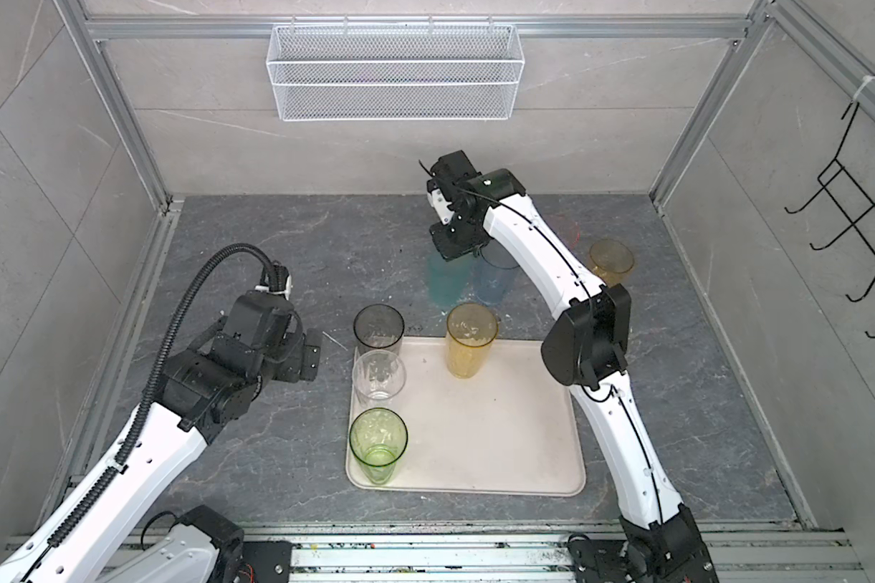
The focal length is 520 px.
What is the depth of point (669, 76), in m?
1.041
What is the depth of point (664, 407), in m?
0.913
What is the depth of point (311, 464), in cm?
84.7
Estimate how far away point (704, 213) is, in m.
1.142
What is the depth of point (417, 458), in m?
0.851
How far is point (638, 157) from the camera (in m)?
1.201
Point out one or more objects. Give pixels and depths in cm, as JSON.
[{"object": "dark grey tumbler glass", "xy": [376, 327], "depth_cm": 85.8}, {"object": "tall green tumbler glass", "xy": [378, 444], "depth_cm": 84.6}, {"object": "clear tumbler glass", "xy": [380, 374], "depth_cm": 87.0}, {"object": "white wire mesh basket", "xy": [382, 83], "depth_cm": 95.8}]
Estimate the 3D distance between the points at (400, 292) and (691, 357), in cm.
55.9
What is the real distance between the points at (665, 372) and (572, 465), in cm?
27.0
